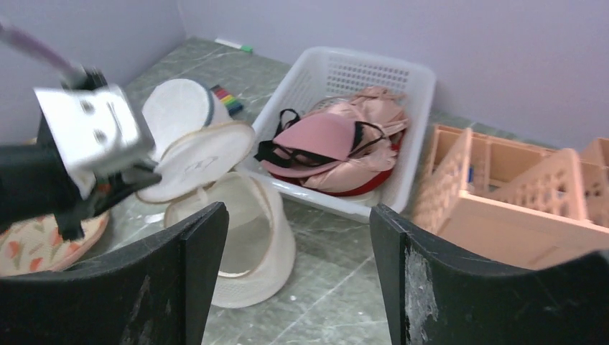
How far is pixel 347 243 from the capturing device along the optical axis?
0.500 m

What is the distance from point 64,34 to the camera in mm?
633

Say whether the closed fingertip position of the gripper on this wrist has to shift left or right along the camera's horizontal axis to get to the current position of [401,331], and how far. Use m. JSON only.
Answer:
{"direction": "right", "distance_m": 0.035}

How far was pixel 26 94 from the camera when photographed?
61.0cm

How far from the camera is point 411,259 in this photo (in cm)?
8.7

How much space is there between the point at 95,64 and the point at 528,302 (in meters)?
0.884

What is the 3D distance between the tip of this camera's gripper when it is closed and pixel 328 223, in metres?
0.381

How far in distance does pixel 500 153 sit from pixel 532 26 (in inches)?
7.96

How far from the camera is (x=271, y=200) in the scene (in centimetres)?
40.3

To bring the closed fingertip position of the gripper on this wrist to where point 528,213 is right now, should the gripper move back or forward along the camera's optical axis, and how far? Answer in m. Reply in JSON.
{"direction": "forward", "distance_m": 0.070}

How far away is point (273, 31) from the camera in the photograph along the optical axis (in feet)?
2.441

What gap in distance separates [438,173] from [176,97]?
44.5 cm

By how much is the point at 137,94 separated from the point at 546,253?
0.820 meters

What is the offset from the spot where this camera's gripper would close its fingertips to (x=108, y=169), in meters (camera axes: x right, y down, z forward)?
(-0.120, -0.019, 0.044)

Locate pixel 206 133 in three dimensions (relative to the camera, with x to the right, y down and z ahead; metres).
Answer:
(-0.111, -0.041, 0.334)

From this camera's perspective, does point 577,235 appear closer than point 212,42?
Yes

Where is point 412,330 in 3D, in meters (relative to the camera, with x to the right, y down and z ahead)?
(0.029, 0.045, 0.087)

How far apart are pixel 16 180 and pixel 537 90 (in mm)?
702

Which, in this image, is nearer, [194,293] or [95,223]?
[194,293]

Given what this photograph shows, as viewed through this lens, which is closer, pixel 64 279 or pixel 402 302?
pixel 64 279

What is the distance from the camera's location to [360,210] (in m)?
0.416

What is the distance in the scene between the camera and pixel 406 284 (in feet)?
0.300

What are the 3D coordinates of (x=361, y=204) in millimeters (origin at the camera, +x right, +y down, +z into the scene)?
(76, 50, 464)

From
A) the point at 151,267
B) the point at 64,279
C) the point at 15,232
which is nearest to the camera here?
the point at 64,279

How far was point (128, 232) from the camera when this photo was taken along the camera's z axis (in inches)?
20.75

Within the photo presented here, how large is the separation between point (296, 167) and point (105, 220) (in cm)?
32.5

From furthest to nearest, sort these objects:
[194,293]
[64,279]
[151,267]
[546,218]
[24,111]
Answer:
[24,111] > [546,218] > [194,293] > [151,267] > [64,279]
